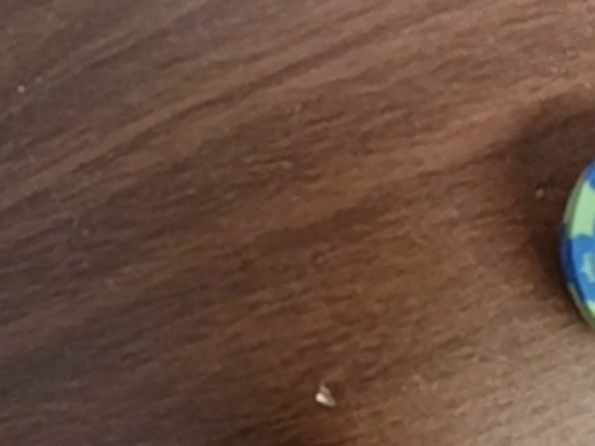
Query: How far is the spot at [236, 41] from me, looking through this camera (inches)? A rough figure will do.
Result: about 5 inches
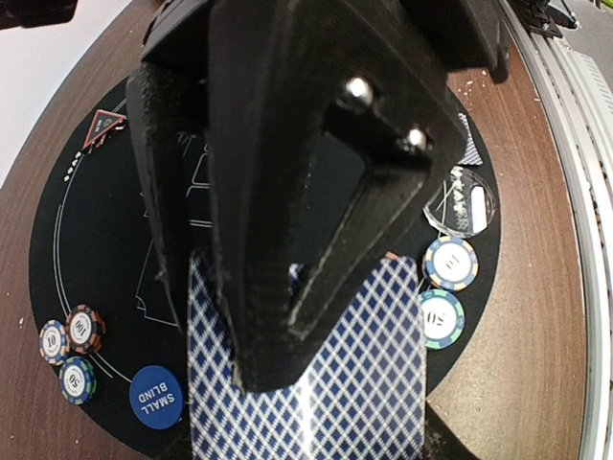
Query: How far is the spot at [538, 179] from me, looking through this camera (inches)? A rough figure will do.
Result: about 10 inches
